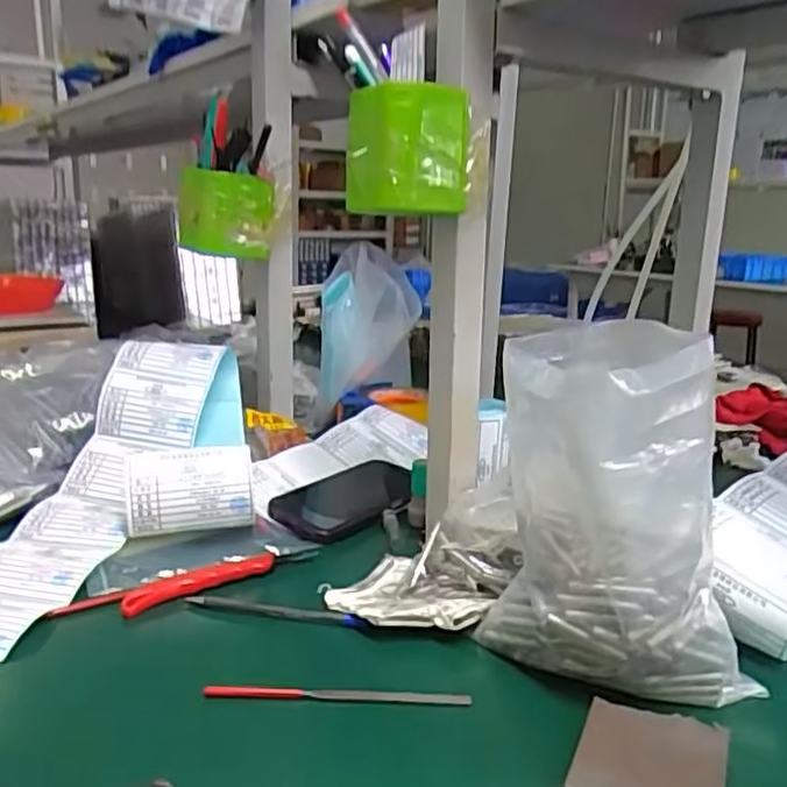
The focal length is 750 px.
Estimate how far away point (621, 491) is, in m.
0.40
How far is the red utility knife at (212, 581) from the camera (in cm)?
57.0
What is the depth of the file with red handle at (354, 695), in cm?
44.5
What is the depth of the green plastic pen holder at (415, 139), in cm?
50.9
